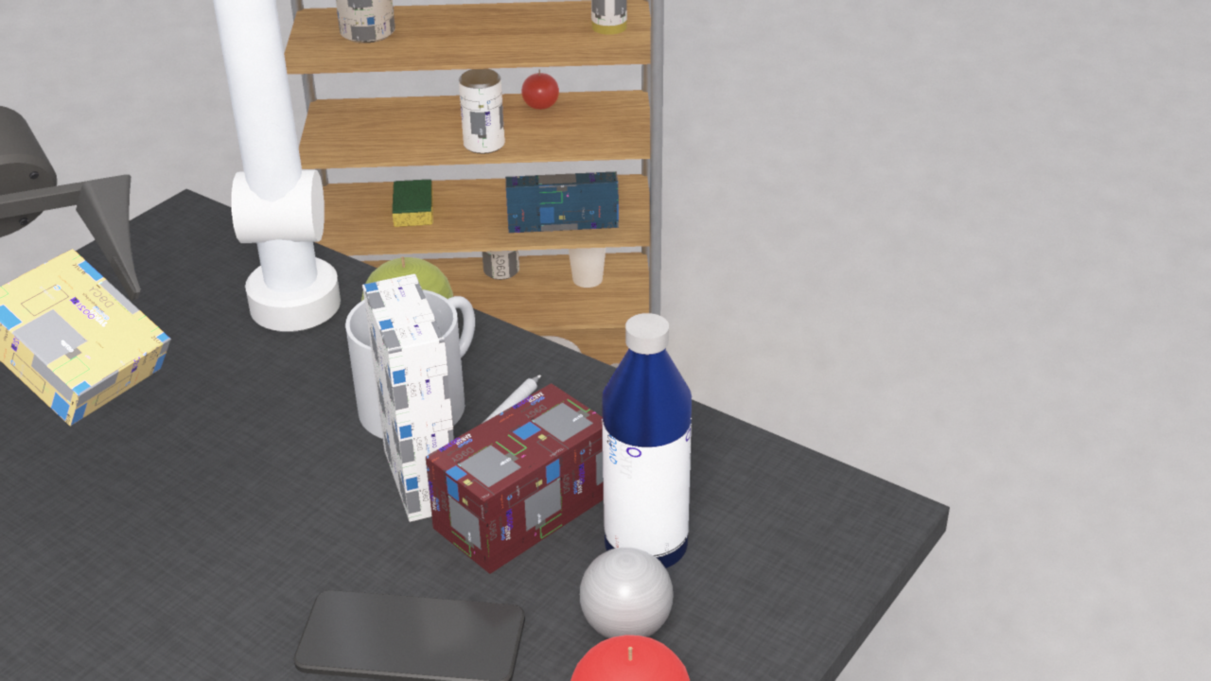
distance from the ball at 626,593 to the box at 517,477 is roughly 13 centimetres
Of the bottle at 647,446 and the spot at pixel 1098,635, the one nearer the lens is the bottle at 647,446.
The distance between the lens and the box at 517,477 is 110 centimetres.
